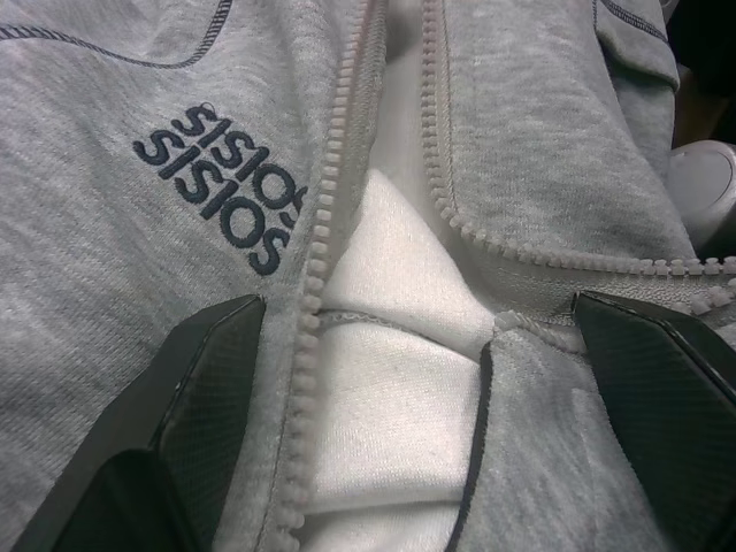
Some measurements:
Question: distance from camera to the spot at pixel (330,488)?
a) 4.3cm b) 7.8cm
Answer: b) 7.8cm

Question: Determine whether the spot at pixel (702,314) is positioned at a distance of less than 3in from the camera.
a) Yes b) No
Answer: b) No

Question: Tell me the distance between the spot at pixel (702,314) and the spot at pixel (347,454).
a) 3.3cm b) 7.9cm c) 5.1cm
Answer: b) 7.9cm

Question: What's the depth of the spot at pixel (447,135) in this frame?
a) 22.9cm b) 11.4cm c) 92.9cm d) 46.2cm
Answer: b) 11.4cm

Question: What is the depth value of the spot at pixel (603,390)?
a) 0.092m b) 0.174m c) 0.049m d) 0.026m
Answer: a) 0.092m

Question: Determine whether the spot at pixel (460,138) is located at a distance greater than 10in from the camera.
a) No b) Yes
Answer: a) No

